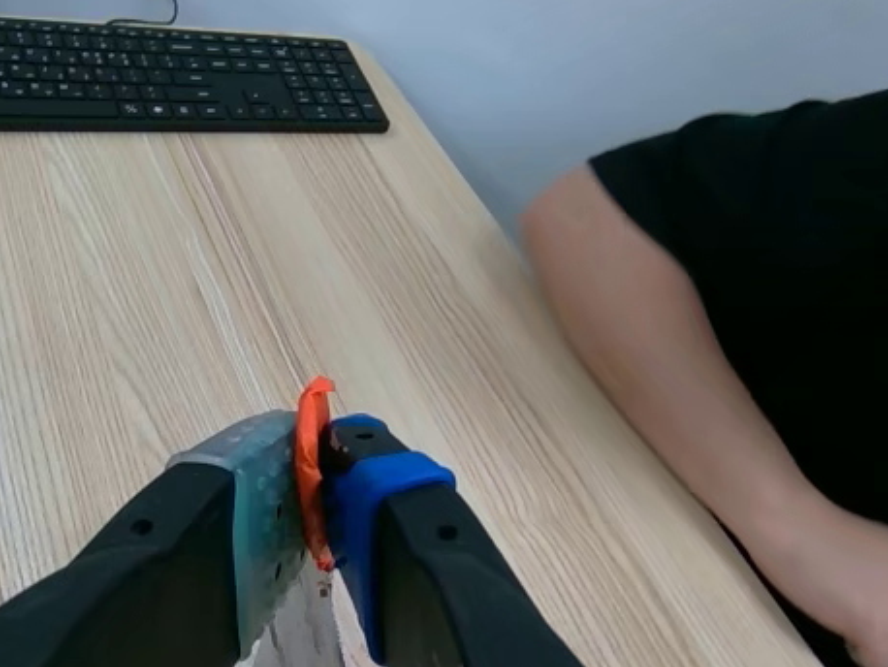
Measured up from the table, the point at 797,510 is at 3.7 cm.
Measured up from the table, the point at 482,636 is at 27.5 cm.
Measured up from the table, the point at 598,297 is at 5.6 cm.
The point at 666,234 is 9.7 cm above the table.
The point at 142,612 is 26.0 cm above the table.
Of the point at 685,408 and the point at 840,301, the point at 685,408 is lower.
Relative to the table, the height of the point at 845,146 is 17.9 cm.
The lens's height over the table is 33.9 cm.
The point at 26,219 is 0.0 cm above the table.
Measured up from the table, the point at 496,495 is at 0.0 cm.
